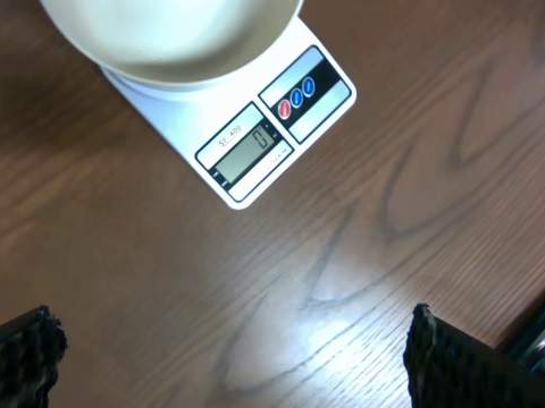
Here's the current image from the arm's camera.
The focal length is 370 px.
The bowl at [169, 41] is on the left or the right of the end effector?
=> Going by the photo, left.
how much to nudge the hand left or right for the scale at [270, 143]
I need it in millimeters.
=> Just about 27 millimeters right.
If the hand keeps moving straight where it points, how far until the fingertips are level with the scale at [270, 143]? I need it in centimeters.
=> 23.0 centimeters along the approach axis.
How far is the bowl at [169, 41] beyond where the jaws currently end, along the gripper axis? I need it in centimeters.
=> 24.0 centimeters.
